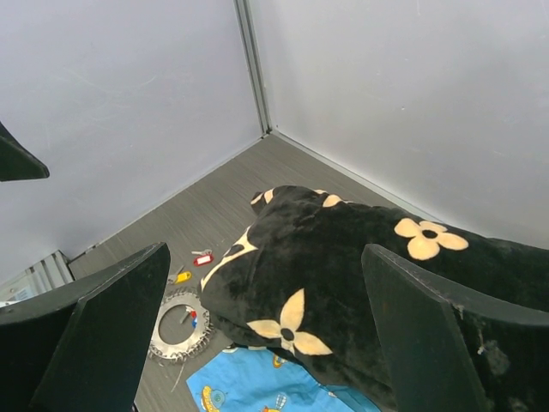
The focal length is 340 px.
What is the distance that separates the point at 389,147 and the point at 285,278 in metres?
0.446

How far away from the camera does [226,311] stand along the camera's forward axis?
0.584 metres

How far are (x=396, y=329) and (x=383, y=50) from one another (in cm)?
66.8

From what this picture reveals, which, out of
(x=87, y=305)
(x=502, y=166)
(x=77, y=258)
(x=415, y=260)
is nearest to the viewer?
(x=87, y=305)

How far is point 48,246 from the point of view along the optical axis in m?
0.881

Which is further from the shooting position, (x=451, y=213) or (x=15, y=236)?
(x=15, y=236)

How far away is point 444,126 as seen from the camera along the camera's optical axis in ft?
2.113

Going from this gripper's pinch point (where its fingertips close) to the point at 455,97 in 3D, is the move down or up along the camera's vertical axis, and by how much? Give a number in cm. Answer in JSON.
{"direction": "up", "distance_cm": 21.8}

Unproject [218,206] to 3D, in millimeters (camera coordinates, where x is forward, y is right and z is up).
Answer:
(926, -141, 9)

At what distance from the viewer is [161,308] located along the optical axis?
0.738 metres

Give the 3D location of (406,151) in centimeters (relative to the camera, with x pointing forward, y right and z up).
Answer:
(75.4, 30.6, 13.1)

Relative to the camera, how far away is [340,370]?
0.496m

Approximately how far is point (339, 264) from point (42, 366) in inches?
18.02

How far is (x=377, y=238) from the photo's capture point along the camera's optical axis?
510 mm

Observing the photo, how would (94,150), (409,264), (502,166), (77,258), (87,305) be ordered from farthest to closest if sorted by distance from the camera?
(77,258)
(94,150)
(502,166)
(409,264)
(87,305)

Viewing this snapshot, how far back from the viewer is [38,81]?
2.259 feet

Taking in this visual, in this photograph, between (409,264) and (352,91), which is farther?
(352,91)

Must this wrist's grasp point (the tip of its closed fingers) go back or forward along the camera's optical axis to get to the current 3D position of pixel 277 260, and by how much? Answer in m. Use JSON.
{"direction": "forward", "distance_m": 0.389}

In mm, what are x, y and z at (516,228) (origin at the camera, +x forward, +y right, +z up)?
(651, 482, -37)

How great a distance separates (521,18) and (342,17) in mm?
322

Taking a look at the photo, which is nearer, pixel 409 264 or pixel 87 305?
pixel 87 305

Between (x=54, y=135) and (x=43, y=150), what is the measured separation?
0.044 metres

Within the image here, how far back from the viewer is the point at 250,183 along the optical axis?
0.969 meters

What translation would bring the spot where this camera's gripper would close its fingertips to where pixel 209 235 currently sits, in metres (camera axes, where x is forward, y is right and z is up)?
(0.710, -0.151, -0.048)

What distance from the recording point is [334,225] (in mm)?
549

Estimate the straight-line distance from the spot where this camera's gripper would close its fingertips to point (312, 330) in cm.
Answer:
39.3

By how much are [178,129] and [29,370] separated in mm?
947
